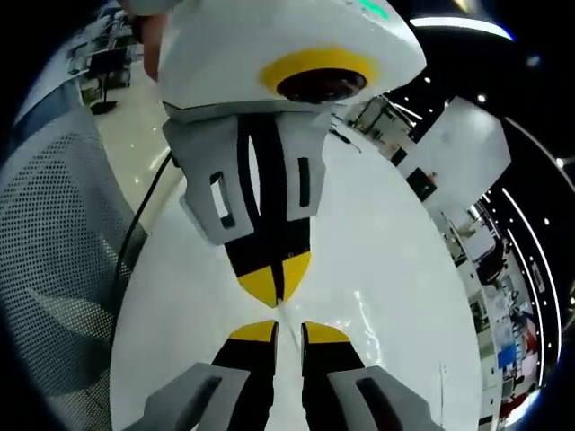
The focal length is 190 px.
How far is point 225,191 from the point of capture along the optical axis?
0.090 metres

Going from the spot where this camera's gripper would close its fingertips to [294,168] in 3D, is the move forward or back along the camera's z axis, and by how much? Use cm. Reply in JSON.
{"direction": "back", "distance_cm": 2.8}

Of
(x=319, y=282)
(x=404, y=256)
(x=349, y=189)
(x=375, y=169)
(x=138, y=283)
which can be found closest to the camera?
(x=138, y=283)

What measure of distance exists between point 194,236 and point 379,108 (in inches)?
234.90

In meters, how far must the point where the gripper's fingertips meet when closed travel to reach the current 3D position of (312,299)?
0.114

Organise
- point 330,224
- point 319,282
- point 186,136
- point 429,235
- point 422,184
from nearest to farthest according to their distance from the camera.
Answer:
point 186,136, point 319,282, point 330,224, point 429,235, point 422,184

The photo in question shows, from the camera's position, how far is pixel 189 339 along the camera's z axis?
139mm

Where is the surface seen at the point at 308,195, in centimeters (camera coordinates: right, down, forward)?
(1.2, -2.0, 11.2)

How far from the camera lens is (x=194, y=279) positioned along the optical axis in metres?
0.179

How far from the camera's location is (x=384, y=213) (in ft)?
1.777

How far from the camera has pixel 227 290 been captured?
0.625ft

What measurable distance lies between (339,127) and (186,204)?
4.393ft

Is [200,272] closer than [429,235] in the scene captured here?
Yes

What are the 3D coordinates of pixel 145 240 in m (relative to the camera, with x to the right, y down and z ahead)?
(-0.166, 0.013, 0.176)

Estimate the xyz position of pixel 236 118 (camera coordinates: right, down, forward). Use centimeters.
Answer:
(-2.3, -4.9, 7.2)

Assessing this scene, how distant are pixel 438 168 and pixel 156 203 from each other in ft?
9.388

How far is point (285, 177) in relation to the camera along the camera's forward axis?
0.101m

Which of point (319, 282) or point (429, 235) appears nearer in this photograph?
point (319, 282)

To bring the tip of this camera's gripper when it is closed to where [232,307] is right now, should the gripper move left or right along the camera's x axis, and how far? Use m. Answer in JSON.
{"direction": "left", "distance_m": 0.070}

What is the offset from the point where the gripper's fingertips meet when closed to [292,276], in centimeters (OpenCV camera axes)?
(-0.8, -2.2, 0.2)

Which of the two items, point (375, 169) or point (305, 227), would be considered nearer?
point (305, 227)

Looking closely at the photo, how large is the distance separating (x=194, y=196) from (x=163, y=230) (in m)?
0.153

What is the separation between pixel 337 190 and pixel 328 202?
0.083 metres

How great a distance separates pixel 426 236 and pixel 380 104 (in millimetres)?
5385

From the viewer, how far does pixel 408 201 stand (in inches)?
33.65

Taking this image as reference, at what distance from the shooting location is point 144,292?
0.464 feet

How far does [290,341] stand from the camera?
185mm
